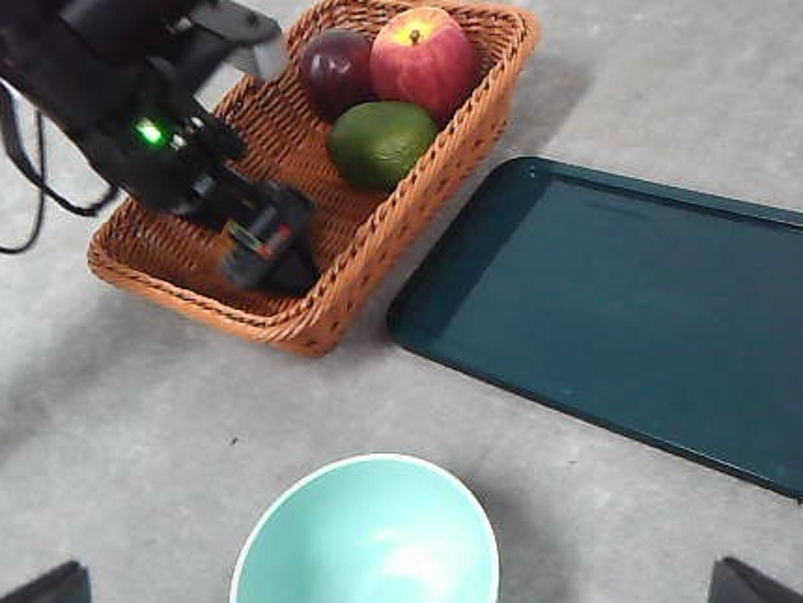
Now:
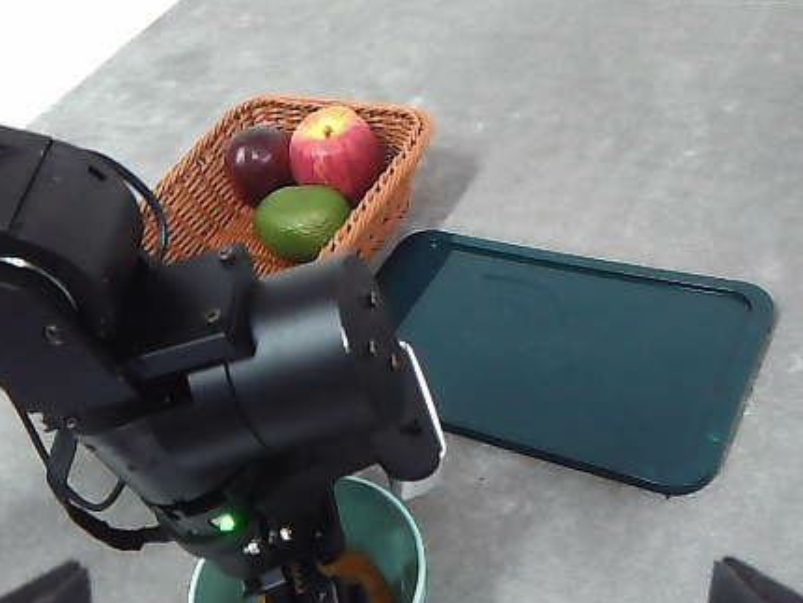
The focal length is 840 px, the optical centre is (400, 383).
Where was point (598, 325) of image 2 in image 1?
[725, 282]
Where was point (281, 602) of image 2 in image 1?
moved
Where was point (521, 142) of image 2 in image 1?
[644, 50]
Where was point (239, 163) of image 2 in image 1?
[314, 73]
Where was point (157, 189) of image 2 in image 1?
[225, 102]
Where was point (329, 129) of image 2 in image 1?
[417, 34]
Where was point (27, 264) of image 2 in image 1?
moved
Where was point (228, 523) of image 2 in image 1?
moved
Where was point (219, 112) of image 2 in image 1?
[298, 12]
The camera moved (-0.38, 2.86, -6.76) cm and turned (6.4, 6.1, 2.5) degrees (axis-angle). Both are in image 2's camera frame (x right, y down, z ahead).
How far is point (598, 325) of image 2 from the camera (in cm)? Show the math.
Same point in image 1: (725, 282)
Lens distortion: small
With the camera's turn undone = (725, 282) rotated by (-6.4, -6.1, -2.5) degrees = (621, 367)
Parallax in y = 367 - 325 = 42 px
Pixels from centre = 367 - 383 = -16 px
Depth = (focal length × move down - pixels from centre × move ahead) / parallax = (840 × 2.86 - (-16) × (-6.76)) / 42 = (2402.4 - 108.16) / 42 = 2294.24 / 42 = 54.6 cm
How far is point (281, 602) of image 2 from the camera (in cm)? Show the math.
Same point in image 1: it moved, so can't triangulate
Depth by eye ≈ 35.2 cm
